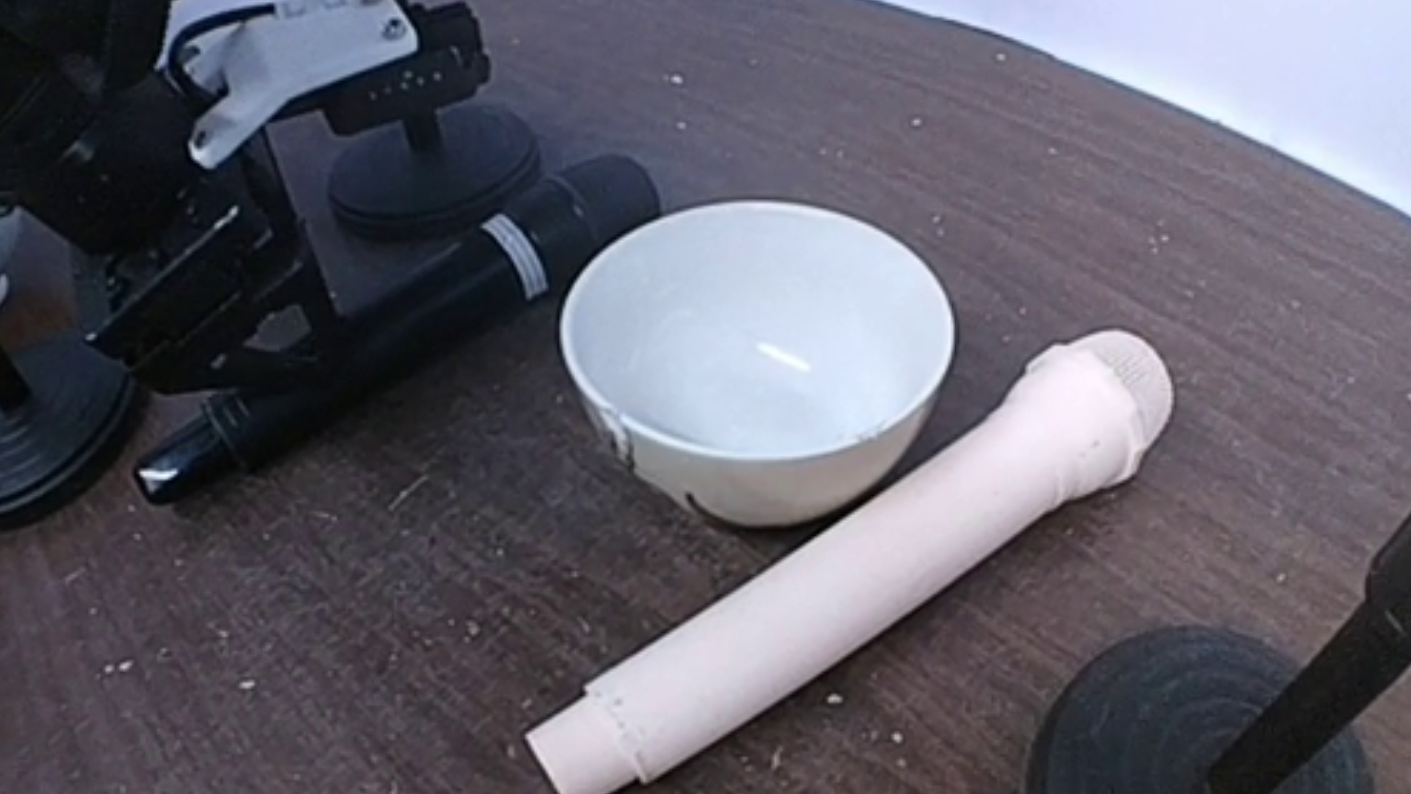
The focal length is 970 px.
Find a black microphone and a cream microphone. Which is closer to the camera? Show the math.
Black microphone: pixel (526, 252), depth ≈ 36.9 cm
Cream microphone: pixel (1075, 429), depth ≈ 26.9 cm
Depths: 26.9 < 36.9
Closer to the camera: cream microphone
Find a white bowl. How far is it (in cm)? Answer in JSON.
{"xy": [755, 347], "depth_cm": 32.9}
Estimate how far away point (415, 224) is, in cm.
43.2
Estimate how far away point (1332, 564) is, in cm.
26.6
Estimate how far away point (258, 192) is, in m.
0.264
